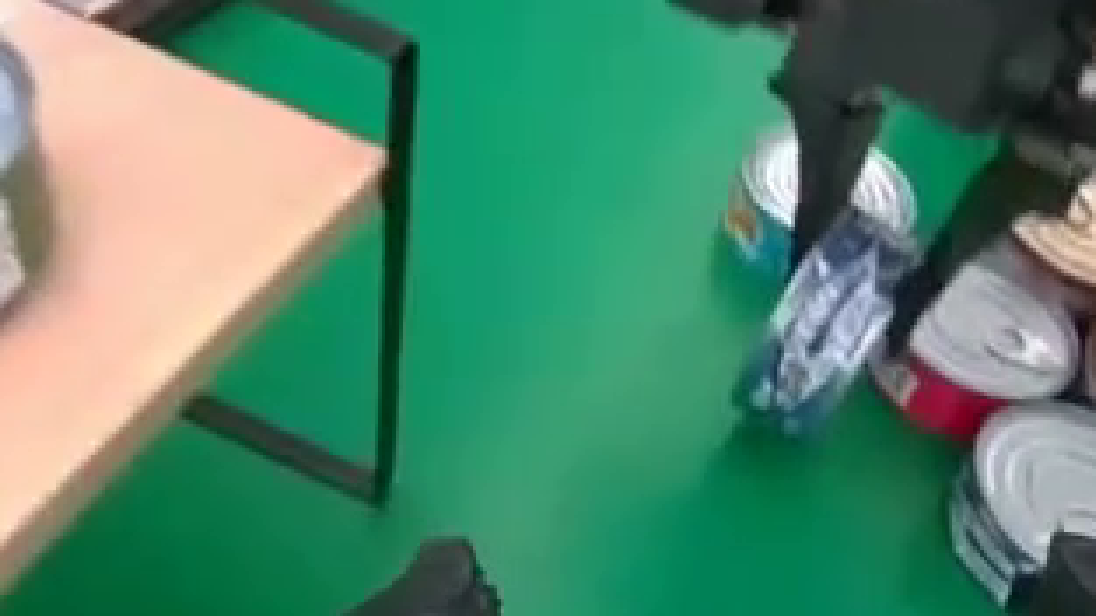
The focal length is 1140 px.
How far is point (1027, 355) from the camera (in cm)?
46.7
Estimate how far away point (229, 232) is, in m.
0.254
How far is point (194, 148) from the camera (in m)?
0.269
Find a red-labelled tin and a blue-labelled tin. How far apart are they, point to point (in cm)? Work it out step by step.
Red-labelled tin: pixel (989, 358), depth: about 46.2 cm
Blue-labelled tin: pixel (835, 309), depth: about 38.7 cm
Gap in the image plane: about 7.6 cm
Depth gap = 46.2 - 38.7 = 7.5 cm
Total distance = sqrt(gap in the image plane^2 + depth gap^2) = sqrt(7.6^2 + 7.5^2) = 10.7 cm
